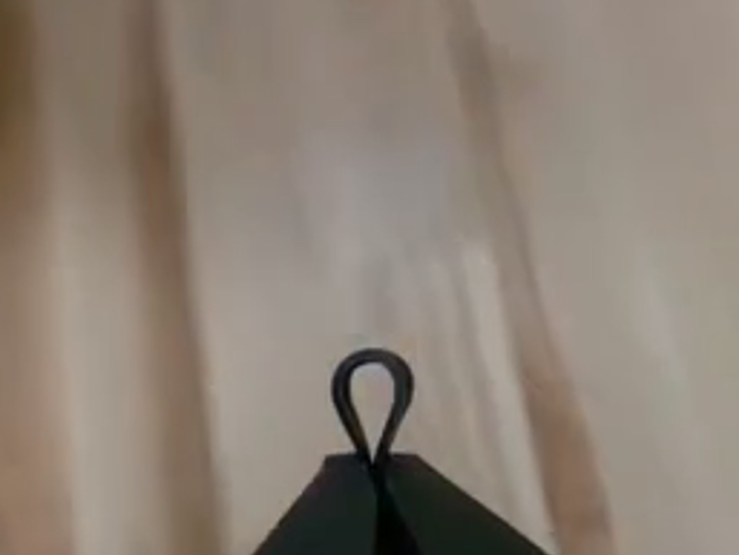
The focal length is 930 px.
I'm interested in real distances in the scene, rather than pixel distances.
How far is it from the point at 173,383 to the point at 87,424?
0.03m

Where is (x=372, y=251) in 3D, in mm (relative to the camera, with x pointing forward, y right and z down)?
(284, 0, -7)

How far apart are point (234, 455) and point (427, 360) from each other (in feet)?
0.20

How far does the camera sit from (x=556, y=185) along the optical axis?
0.945 ft

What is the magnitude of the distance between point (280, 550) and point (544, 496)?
0.19 metres

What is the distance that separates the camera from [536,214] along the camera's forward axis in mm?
285

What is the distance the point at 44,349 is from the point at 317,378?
86 millimetres

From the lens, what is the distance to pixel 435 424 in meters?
0.27

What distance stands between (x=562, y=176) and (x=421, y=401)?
3.17 inches

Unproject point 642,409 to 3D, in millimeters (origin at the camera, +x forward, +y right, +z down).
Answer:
(265, 75, 37)

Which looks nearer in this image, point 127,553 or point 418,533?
point 418,533

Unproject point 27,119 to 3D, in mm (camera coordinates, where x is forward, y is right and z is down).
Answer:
(305, -114, -52)

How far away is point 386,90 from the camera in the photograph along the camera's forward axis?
301 mm

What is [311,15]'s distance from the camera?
31.1 cm

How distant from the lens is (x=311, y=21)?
0.31 metres

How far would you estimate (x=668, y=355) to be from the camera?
270 mm

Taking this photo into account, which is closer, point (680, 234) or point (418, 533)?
point (418, 533)

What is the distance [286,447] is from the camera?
266mm

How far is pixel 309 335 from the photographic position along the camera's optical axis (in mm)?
277

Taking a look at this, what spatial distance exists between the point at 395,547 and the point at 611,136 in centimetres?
22.8

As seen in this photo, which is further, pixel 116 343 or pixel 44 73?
pixel 44 73

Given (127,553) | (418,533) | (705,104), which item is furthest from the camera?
(705,104)

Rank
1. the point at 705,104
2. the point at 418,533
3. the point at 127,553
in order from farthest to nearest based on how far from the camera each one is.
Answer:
the point at 705,104, the point at 127,553, the point at 418,533
